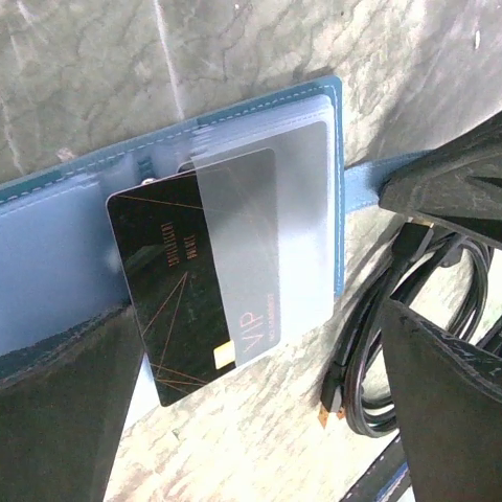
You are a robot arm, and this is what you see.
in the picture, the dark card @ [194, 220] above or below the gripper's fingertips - Above.
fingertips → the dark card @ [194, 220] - 1.4in.
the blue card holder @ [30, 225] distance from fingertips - 2.8in.
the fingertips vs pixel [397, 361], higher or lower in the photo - Higher.
